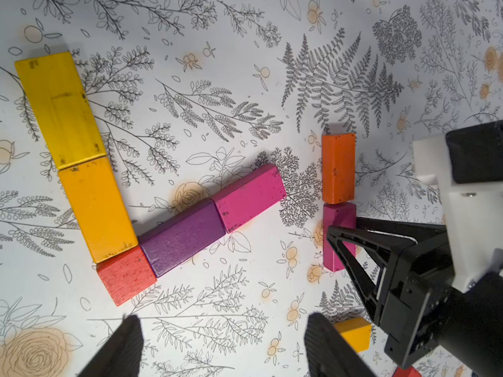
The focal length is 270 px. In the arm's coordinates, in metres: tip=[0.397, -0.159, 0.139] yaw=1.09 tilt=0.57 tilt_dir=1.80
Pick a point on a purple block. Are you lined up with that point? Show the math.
Purple block: at (189, 232)
Where the gripper would land: (155, 235)
Gap right in the image: about 0.024 m
Gap up in the image: about -0.001 m
Image right, in the arm's axes = (cos(yaw), sin(yaw)) = (cos(1.09), sin(1.09)) = (0.462, 0.887)
Image up, in the arm's axes = (-sin(yaw), cos(yaw)) = (-0.887, 0.462)
Move = gap right * image right + gap up * image up = 0.024 * (0.462, 0.887) + (-0.001) * (-0.887, 0.462) = (0.012, 0.021) m
Target = tip + move = (0.397, -0.159) + (0.012, 0.021) = (0.409, -0.138) m
Length of the move = sqrt(0.012^2 + 0.021^2) = 0.024 m
Lined up (within 0.02 m)? 0.024 >= 0.02, so no
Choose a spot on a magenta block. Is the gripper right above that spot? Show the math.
Magenta block: at (253, 193)
Where the gripper would land: (155, 235)
Gap right in the image: about 0.077 m
Gap up in the image: about 0.022 m
Image right, in the arm's axes = (cos(yaw), sin(yaw)) = (cos(1.09), sin(1.09)) = (0.462, 0.887)
Image up, in the arm's axes = (-sin(yaw), cos(yaw)) = (-0.887, 0.462)
Move = gap right * image right + gap up * image up = 0.077 * (0.462, 0.887) + 0.022 * (-0.887, 0.462) = (0.016, 0.078) m
Target = tip + move = (0.397, -0.159) + (0.016, 0.078) = (0.413, -0.081) m
Length of the move = sqrt(0.016^2 + 0.078^2) = 0.080 m
Lined up (within 0.02 m)? 0.080 >= 0.02, so no
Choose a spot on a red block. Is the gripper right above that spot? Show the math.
Red block: at (125, 272)
Where the gripper would land: (155, 235)
Gap right in the image: about -0.021 m
Gap up in the image: about -0.021 m
Image right, in the arm's axes = (cos(yaw), sin(yaw)) = (cos(1.09), sin(1.09)) = (0.462, 0.887)
Image up, in the arm's axes = (-sin(yaw), cos(yaw)) = (-0.887, 0.462)
Move = gap right * image right + gap up * image up = -0.021 * (0.462, 0.887) + (-0.021) * (-0.887, 0.462) = (0.009, -0.028) m
Target = tip + move = (0.397, -0.159) + (0.009, -0.028) = (0.406, -0.187) m
Length of the move = sqrt(0.009^2 + (-0.028)^2) = 0.029 m
Lined up (within 0.02 m)? 0.029 >= 0.02, so no
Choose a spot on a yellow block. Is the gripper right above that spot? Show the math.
Yellow block: at (53, 87)
Where the gripper would land: (155, 235)
Gap right in the image: about -0.056 m
Gap up in the image: about 0.089 m
Image right, in the arm's axes = (cos(yaw), sin(yaw)) = (cos(1.09), sin(1.09)) = (0.462, 0.887)
Image up, in the arm's axes = (-sin(yaw), cos(yaw)) = (-0.887, 0.462)
Move = gap right * image right + gap up * image up = -0.056 * (0.462, 0.887) + 0.089 * (-0.887, 0.462) = (-0.105, -0.009) m
Target = tip + move = (0.397, -0.159) + (-0.105, -0.009) = (0.292, -0.168) m
Length of the move = sqrt((-0.105)^2 + (-0.009)^2) = 0.105 m
Lined up (within 0.02 m)? 0.105 >= 0.02, so no
